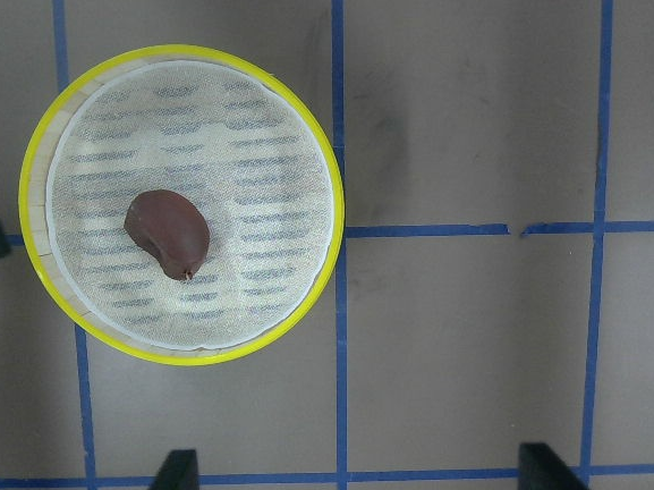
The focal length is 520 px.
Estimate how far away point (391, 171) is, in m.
0.47
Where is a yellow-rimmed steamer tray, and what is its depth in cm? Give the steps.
Position in the image: (188, 120)
Opposite edges: (19, 205), (342, 205)
Span in pixels = 342 - 19 = 323 px
Real span ≈ 23.2 cm
Distance from the camera = focal length · real span / span in pixels = 520 · 23.2 / 323 = 37.3 cm
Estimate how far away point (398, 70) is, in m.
0.46
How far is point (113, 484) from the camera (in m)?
0.51
